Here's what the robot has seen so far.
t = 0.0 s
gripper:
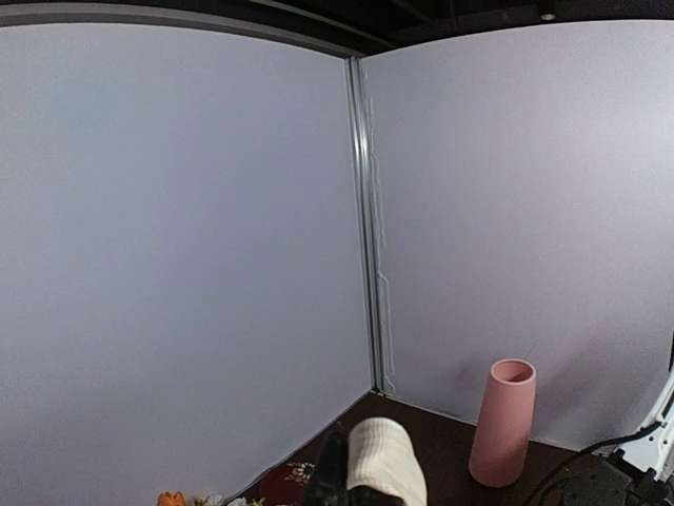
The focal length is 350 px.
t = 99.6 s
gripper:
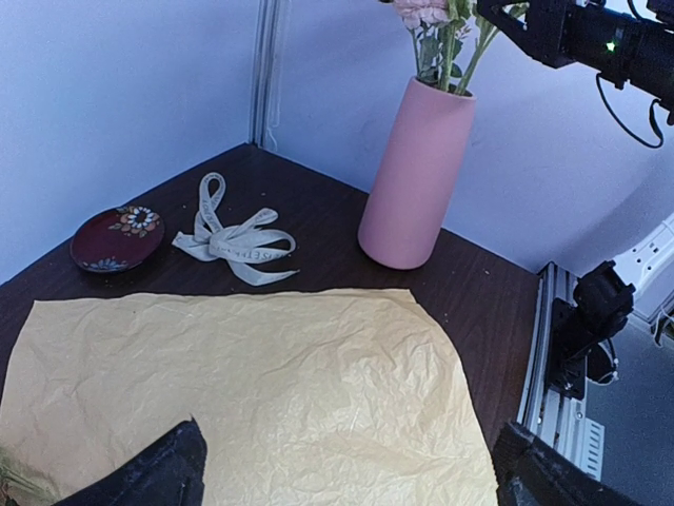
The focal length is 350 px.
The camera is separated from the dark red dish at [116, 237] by 47 cm.
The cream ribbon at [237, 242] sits 50 cm from the camera.
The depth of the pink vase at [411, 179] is 44 cm.
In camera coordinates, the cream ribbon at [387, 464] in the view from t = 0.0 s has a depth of 8 cm.
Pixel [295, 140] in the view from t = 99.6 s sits 79 cm from the camera.
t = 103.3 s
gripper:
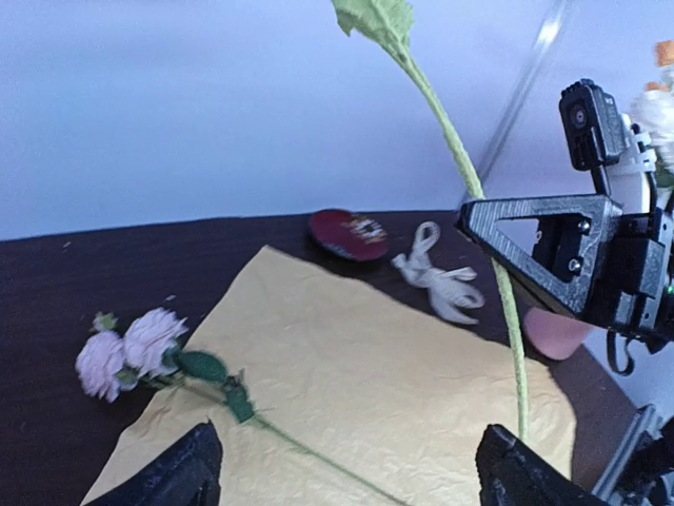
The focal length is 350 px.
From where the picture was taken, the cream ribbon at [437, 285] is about 60 cm away.
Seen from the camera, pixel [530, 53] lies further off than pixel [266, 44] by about 24 cm.
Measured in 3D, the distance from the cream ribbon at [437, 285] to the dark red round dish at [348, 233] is 20 cm.
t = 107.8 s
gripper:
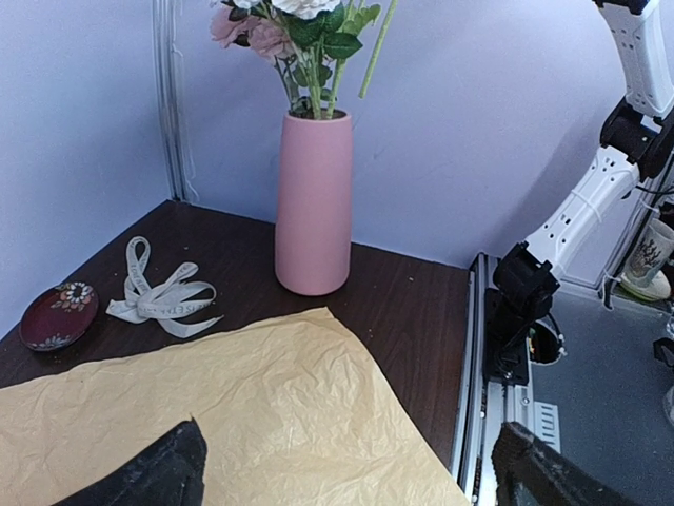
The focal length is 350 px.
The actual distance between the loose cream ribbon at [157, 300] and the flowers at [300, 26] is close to 43 cm.
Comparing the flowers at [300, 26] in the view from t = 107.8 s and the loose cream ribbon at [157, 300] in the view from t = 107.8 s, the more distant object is the loose cream ribbon.
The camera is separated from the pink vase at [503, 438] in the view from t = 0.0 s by 57 cm.
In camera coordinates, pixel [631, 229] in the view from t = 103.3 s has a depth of 14 cm.
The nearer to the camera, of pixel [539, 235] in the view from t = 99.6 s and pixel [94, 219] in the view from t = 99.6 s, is pixel [94, 219] in the view from t = 99.6 s.
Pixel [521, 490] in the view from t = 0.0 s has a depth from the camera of 58 cm.
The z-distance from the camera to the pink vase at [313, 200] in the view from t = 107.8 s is 46 cm.
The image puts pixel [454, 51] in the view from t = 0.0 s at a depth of 67 cm.
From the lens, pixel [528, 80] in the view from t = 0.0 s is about 60 cm away.
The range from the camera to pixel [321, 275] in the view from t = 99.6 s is 51 cm.
